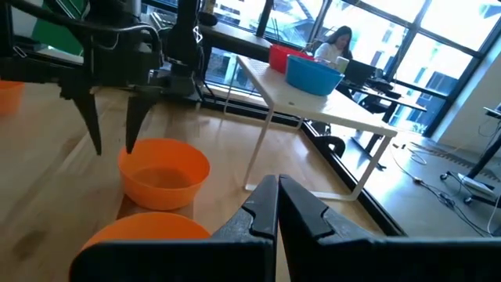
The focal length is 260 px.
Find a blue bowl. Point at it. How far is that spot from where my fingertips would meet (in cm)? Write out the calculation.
Where the fingertips would meet: at (280, 187), depth ~ 10.9 cm
Blue bowl: at (315, 78), depth ~ 46.4 cm
Ahead = object depth - fingertip depth = 46.4 - 10.9 = 35.5 cm
Right of the fingertips ~ 9.8 cm
Down from the fingertips ~ -13.5 cm
Straight-line distance = sqrt(ahead**2 + right**2 + down**2) = sqrt(35.5**2 + 9.8**2 + (-13.5)**2) = 39.2 cm
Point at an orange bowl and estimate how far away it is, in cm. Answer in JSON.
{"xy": [166, 168], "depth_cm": 39.6}
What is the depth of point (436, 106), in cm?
417.6
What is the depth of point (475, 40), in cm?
378.9
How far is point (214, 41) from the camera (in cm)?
106.6
